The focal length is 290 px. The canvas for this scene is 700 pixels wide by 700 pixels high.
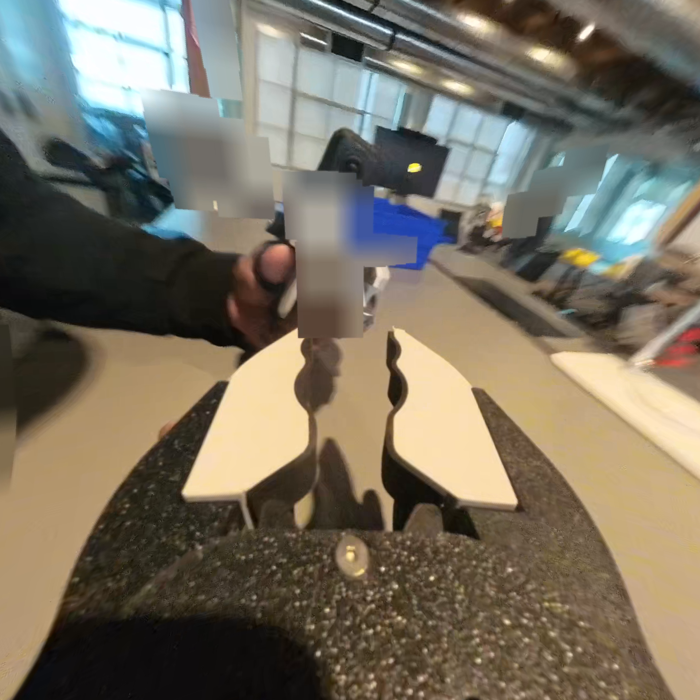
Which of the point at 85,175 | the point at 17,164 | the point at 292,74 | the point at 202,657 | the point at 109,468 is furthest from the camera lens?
the point at 292,74

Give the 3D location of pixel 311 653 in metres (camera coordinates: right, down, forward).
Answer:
(-0.005, 0.040, 0.039)

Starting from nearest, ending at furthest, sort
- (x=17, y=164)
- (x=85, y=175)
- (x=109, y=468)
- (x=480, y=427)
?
(x=480, y=427) → (x=109, y=468) → (x=17, y=164) → (x=85, y=175)

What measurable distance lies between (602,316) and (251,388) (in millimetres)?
5164

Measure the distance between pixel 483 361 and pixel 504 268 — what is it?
3951 mm

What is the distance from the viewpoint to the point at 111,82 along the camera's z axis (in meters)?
3.53

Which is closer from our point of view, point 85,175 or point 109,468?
point 109,468

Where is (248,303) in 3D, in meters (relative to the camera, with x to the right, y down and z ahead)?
(-0.085, -0.039, 0.247)

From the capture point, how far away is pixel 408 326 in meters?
0.41

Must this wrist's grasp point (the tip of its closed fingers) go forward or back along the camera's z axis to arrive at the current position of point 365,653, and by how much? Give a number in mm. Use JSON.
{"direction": "back", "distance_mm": 104}

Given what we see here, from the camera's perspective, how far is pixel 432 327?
41.7cm

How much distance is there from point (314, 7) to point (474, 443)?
5507mm

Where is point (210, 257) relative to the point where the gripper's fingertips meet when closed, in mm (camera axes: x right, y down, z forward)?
(-127, -74, 126)

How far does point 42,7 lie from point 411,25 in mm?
3733

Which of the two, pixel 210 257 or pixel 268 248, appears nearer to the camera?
pixel 268 248

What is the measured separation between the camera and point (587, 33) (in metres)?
3.39

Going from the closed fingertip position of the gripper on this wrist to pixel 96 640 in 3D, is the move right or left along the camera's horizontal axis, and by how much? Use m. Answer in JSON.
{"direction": "left", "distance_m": 0.034}

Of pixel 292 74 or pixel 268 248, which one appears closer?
pixel 268 248

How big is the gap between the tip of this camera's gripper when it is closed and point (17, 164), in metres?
0.31

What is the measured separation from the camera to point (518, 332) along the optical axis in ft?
1.54

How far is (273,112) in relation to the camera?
496.1 centimetres

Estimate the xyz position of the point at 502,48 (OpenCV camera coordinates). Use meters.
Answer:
(1.947, -3.836, 3.739)

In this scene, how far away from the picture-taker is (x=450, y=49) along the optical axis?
13.200ft

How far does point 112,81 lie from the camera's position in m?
3.53

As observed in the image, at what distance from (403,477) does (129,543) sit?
0.06m

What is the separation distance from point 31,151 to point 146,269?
3434 millimetres

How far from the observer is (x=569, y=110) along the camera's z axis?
4.69 meters
